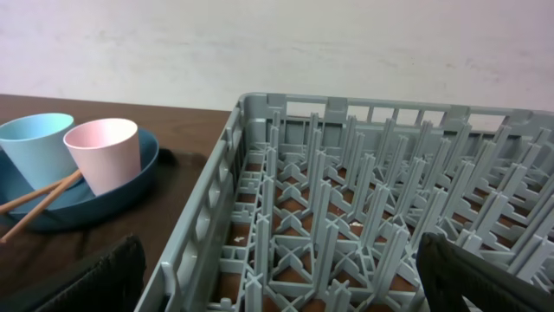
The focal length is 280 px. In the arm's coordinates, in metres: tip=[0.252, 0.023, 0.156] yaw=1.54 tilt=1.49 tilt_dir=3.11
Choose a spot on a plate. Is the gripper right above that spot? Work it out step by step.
Plate: at (80, 208)
Going straight down, the gripper lands: below the picture
Error right in the picture: about -0.198 m
Error up in the picture: about 0.154 m
Picture right, in the arm's axes = (cos(yaw), sin(yaw)) = (cos(1.54), sin(1.54)) = (0.031, 1.000)
Picture up, in the arm's axes = (-sin(yaw), cos(yaw)) = (-1.000, 0.031)
Move = error right * picture right + error up * picture up = -0.198 * (0.031, 1.000) + 0.154 * (-1.000, 0.031) = (-0.160, -0.193) m
New position = tip + move = (0.252, 0.023) + (-0.160, -0.193) = (0.092, -0.170) m
Distance to move = sqrt((-0.160)^2 + (-0.193)^2) = 0.251 m
Lined up (within 0.02 m)? 0.251 >= 0.02, so no
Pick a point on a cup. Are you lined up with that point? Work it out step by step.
Cup: at (99, 159)
Going straight down, the gripper lands: below the picture
Error right in the picture: about -0.192 m
Error up in the picture: about 0.197 m
Picture right, in the arm's axes = (cos(yaw), sin(yaw)) = (cos(1.54), sin(1.54)) = (0.031, 1.000)
Picture up, in the arm's axes = (-sin(yaw), cos(yaw)) = (-1.000, 0.031)
Move = error right * picture right + error up * picture up = -0.192 * (0.031, 1.000) + 0.197 * (-1.000, 0.031) = (-0.203, -0.186) m
New position = tip + move = (0.252, 0.023) + (-0.203, -0.186) = (0.049, -0.163) m
Distance to move = sqrt((-0.203)^2 + (-0.186)^2) = 0.275 m
Lined up (within 0.02 m)? 0.275 >= 0.02, so no
